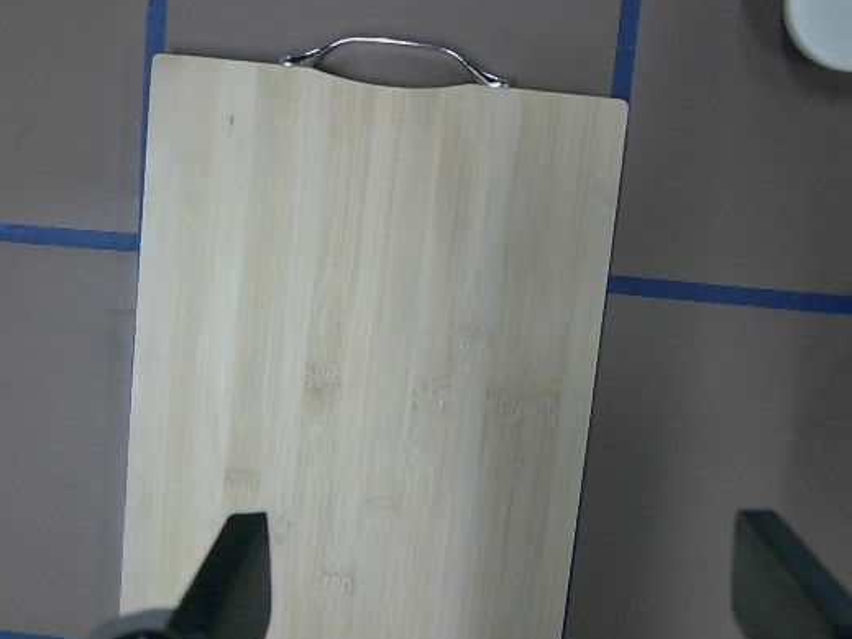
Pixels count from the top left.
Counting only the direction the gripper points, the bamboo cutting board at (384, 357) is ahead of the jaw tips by 9.4 inches.
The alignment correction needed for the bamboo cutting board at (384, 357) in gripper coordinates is 1.6 inches left and 0.8 inches down.
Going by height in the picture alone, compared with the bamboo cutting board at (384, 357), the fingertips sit lower.
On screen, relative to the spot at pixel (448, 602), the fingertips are higher.
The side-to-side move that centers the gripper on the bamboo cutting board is 1.6 inches left.
